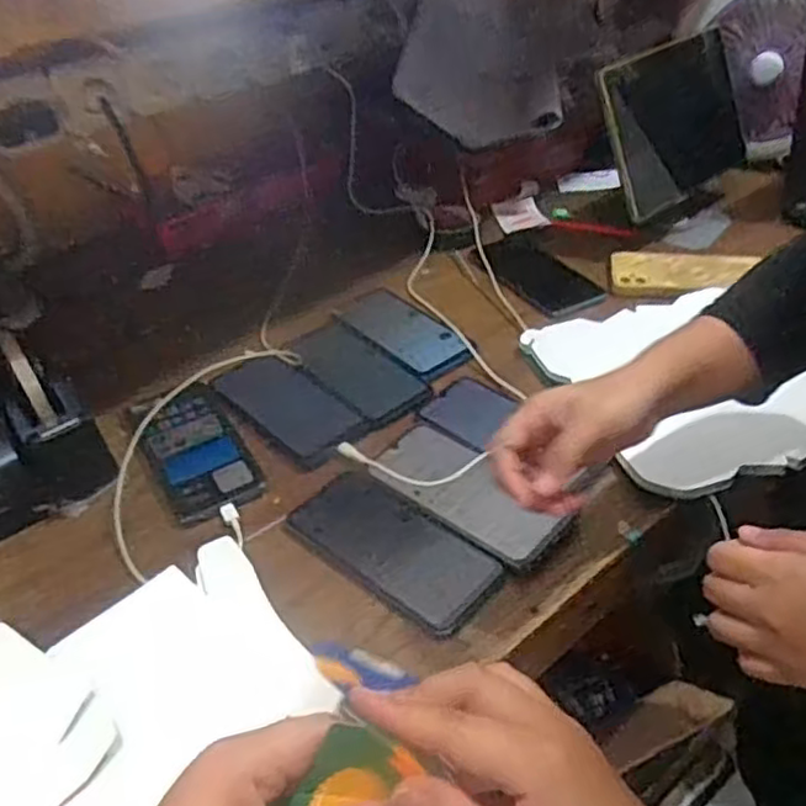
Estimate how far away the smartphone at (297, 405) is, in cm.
71.0
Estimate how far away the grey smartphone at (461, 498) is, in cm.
61.4
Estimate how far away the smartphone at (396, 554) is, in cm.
58.0
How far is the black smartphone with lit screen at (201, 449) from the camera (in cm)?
67.1
